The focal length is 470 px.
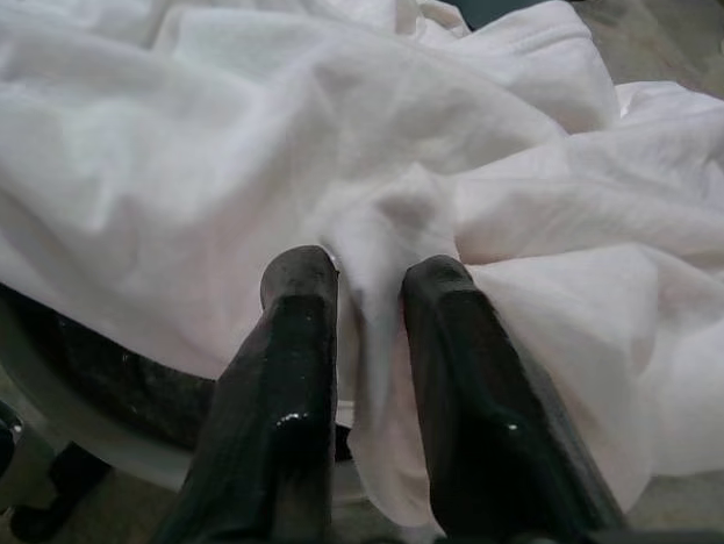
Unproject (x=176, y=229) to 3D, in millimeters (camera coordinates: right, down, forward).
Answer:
(-46, -10, 117)

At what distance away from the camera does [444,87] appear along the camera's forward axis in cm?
12.9

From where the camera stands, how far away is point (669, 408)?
0.11m

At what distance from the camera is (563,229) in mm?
118

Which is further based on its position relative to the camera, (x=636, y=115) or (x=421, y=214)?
(x=636, y=115)

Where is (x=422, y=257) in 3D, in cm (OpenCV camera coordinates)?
(1.4, -0.3, 10.9)

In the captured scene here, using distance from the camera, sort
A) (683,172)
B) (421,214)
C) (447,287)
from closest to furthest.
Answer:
(447,287) < (421,214) < (683,172)

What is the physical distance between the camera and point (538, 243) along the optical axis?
0.12m

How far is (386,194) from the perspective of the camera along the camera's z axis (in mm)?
116

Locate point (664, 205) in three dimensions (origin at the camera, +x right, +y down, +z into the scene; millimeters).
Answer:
(80, -18, 124)

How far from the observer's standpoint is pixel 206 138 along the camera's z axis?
0.12m

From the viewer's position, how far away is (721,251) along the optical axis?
0.12 metres

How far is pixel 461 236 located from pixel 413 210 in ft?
0.05

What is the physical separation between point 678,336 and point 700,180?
2.37 inches

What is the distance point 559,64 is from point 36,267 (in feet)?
0.58

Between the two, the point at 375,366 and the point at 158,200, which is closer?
the point at 375,366

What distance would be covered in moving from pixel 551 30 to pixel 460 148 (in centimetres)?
8.3

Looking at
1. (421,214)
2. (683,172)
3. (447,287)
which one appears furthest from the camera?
(683,172)

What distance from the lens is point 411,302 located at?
0.09m

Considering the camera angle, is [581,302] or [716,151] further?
[716,151]

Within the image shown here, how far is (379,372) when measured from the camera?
9.1 cm

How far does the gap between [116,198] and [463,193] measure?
3.46 inches

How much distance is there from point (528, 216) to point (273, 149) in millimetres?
66
